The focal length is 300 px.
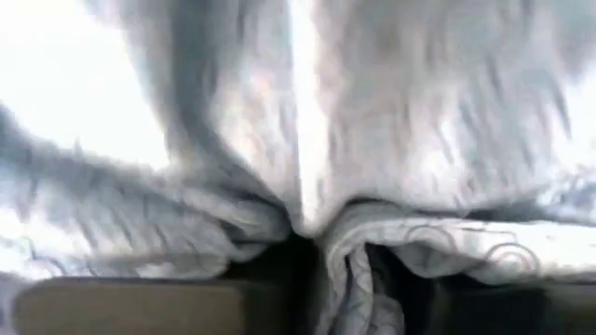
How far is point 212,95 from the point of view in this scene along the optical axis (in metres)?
0.07

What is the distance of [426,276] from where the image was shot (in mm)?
61

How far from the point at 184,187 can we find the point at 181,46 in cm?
3.4

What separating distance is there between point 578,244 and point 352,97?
0.06 m

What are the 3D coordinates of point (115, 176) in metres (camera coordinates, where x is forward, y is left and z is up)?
(0.075, 0.047, -0.001)

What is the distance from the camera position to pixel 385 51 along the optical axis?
7.0 cm

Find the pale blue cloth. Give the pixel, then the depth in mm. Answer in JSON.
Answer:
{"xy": [358, 271], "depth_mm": 72}

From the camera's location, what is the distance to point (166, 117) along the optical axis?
0.07 meters

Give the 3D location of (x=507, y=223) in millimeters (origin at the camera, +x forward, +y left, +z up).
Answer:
(66, -46, -12)

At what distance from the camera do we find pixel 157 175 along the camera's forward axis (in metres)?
0.07

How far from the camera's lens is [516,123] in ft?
0.22

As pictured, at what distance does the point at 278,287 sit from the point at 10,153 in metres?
0.08

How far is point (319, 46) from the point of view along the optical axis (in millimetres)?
69

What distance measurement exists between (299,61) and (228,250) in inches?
1.85

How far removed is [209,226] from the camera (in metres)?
0.07
